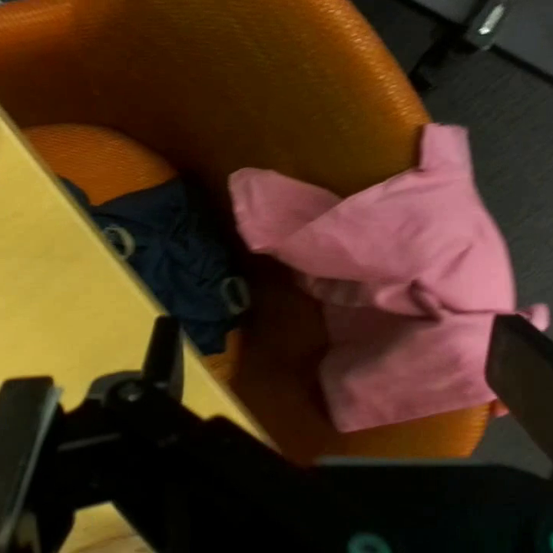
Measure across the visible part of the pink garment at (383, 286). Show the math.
True span ≈ 18.7 cm
Opposite edges: (361, 192), (415, 418)
Apparent span = √((415 − 361)² + (418 − 192)²) = 232 px
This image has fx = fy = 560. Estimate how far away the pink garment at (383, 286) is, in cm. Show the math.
Depth = focal length × true span ÷ apparent span = 560 × 18.7 ÷ 232 = 45.1 cm
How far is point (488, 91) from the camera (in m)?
1.163
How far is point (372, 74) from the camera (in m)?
0.399
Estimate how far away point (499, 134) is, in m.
1.170
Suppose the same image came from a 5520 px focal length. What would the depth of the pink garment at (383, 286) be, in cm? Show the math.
Depth = focal length × true span ÷ apparent span = 5520 × 18.7 ÷ 232 = 444.9 cm
